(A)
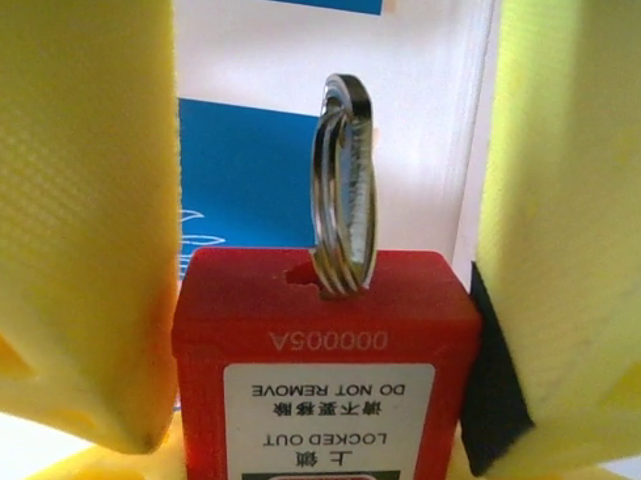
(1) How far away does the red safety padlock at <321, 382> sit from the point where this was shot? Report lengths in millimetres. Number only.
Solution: 63
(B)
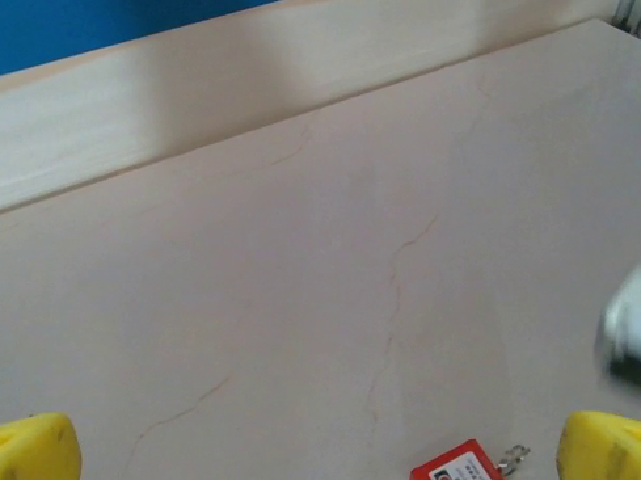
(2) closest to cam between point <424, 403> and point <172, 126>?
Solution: point <424, 403>
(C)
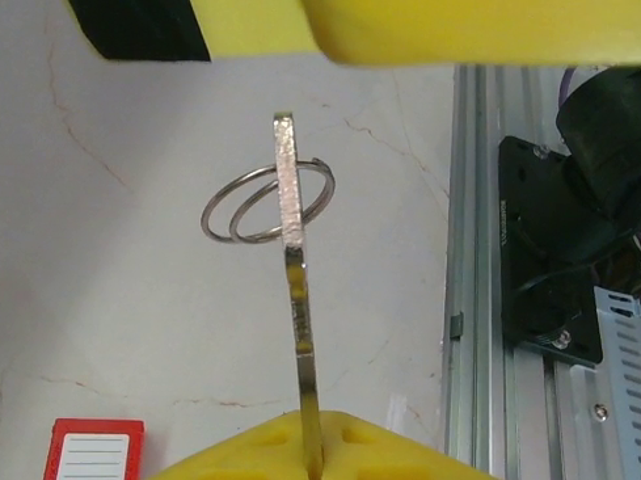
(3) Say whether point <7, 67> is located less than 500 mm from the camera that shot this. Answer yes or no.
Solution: Yes
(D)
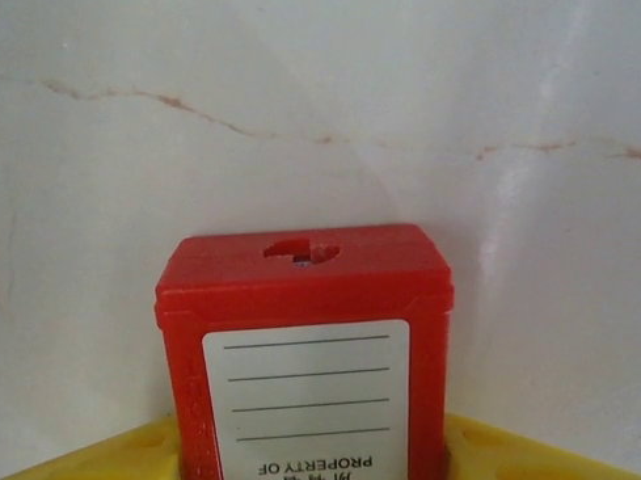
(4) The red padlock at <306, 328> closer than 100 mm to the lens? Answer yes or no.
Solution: Yes
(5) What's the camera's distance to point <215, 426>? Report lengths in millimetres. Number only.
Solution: 71
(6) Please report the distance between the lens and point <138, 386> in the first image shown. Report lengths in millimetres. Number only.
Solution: 60
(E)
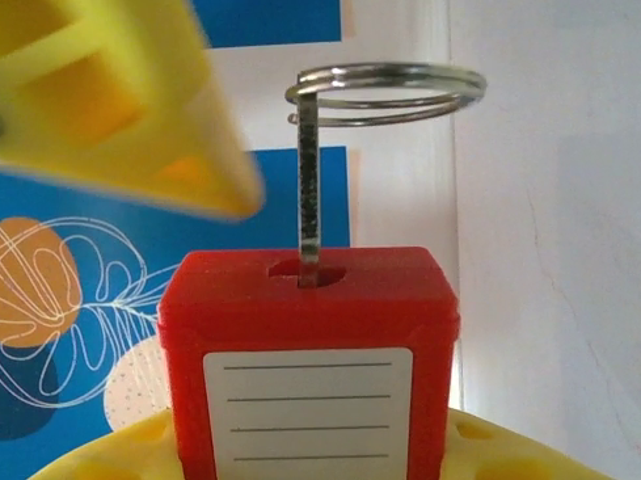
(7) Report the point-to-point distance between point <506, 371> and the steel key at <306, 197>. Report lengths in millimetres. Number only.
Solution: 436
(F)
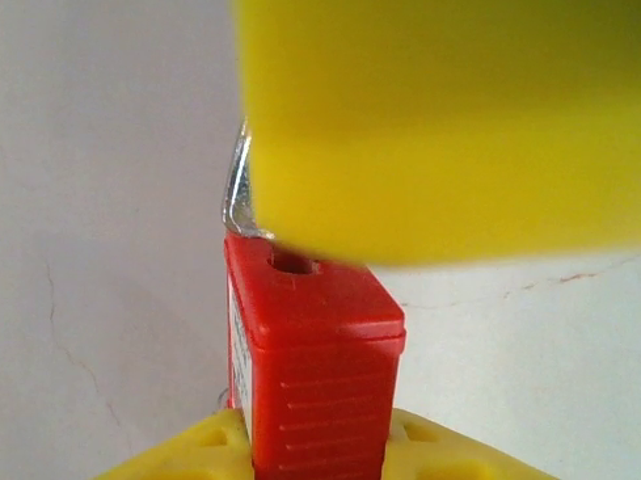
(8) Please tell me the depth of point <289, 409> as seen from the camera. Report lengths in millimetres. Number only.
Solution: 66
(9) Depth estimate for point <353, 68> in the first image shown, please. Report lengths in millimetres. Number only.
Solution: 607
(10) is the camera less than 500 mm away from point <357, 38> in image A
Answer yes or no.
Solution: No
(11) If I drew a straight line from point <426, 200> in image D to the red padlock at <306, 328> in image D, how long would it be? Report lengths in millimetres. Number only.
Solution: 31
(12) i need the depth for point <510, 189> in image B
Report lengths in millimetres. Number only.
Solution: 487
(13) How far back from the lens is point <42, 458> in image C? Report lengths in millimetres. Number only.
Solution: 229
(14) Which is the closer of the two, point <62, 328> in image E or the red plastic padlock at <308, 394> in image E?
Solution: red plastic padlock at <308, 394> in image E
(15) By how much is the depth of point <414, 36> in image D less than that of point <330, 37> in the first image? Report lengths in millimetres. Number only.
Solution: 530
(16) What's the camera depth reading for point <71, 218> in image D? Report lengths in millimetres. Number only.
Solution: 80
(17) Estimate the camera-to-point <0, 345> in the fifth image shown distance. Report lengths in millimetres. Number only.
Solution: 633
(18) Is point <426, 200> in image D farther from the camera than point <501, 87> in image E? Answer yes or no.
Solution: No
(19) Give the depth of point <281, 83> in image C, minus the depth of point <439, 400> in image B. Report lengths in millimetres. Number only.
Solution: 67
